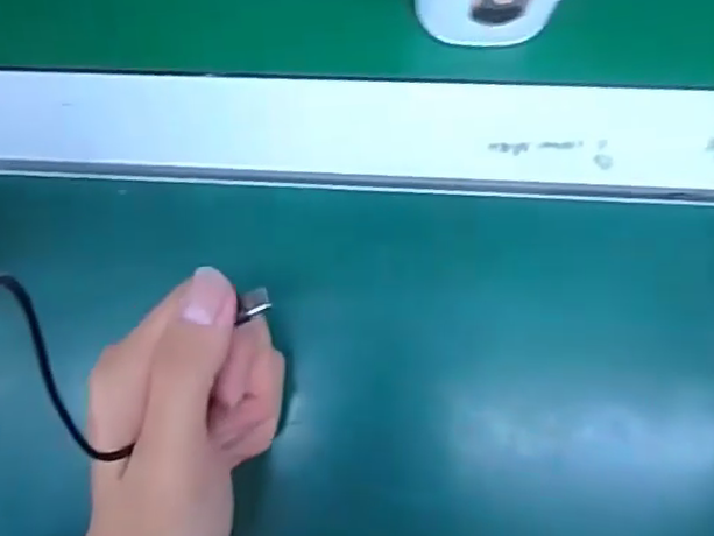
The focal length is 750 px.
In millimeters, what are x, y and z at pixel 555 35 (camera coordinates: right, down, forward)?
(130, -157, 524)

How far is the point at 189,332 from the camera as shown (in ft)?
0.77

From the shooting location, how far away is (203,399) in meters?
0.23

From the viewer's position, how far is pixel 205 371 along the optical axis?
0.764 ft

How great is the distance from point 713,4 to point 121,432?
442 mm

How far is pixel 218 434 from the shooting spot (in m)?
0.26

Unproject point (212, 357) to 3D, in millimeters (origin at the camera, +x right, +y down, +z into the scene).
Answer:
(-46, 28, 235)

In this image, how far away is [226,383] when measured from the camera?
9.72 inches

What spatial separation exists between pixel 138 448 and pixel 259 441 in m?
0.06

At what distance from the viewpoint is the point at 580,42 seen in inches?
20.49

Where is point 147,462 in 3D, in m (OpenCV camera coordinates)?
(-0.065, 0.060, 0.228)

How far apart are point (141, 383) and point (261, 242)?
0.696 feet

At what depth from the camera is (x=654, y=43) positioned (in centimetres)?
51.0

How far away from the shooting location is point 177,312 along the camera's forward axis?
0.782 ft

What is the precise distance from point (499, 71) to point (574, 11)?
0.197 feet

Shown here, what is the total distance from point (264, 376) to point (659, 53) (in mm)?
377

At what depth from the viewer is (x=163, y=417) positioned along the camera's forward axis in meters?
0.23
